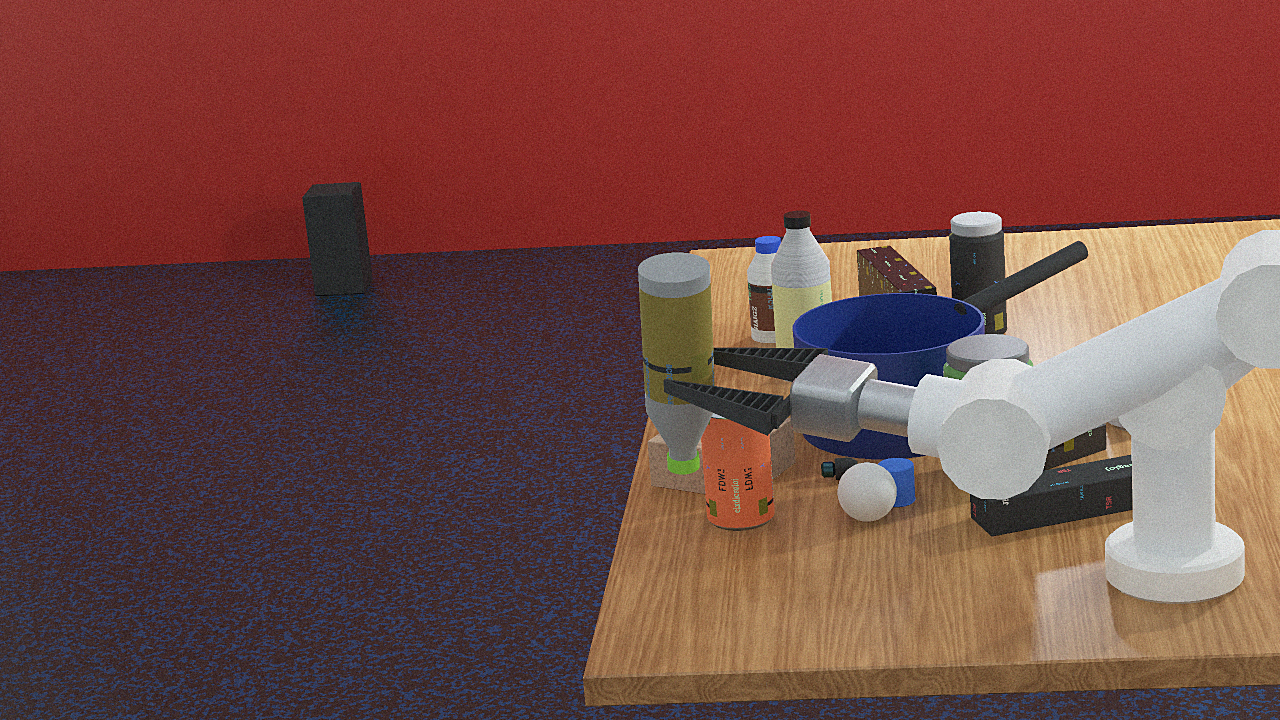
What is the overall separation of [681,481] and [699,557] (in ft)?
0.555

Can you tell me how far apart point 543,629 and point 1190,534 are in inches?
64.09

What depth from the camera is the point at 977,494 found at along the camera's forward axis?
2.079m

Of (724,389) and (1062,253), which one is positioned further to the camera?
(1062,253)

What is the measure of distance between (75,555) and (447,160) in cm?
171.0

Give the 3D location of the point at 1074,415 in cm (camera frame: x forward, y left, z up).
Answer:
(206.9, -36.7, -4.7)

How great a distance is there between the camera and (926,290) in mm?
2709

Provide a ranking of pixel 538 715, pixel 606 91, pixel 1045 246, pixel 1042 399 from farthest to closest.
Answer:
1. pixel 606 91
2. pixel 538 715
3. pixel 1045 246
4. pixel 1042 399

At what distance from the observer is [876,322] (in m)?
2.660

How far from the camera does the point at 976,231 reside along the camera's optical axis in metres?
2.779

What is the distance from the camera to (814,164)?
211.82 inches

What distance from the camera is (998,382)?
6.837ft

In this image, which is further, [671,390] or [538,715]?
[538,715]

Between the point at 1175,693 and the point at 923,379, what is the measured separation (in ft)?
4.307

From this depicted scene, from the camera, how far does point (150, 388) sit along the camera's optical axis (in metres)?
4.812

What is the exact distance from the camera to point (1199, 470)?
2.118 meters

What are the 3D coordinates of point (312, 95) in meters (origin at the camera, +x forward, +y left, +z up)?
(5.466, 0.732, 0.591)

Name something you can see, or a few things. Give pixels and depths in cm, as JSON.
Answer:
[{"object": "jar", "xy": [978, 262], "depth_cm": 278.8}, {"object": "plug", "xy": [837, 467], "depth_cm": 245.3}]
